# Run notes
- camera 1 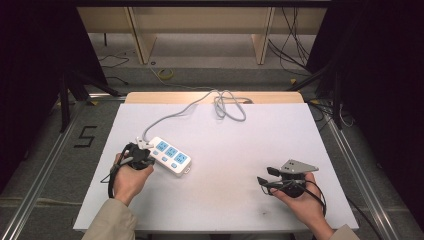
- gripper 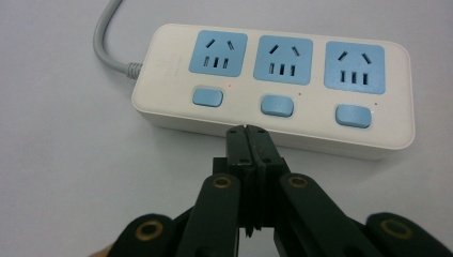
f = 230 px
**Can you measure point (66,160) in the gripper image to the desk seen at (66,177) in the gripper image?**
12 millimeters

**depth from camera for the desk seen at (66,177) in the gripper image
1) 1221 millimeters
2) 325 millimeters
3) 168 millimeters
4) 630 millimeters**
3

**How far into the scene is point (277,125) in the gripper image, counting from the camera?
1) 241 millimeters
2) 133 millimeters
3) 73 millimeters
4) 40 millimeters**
2

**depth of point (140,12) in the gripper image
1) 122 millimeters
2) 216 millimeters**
2

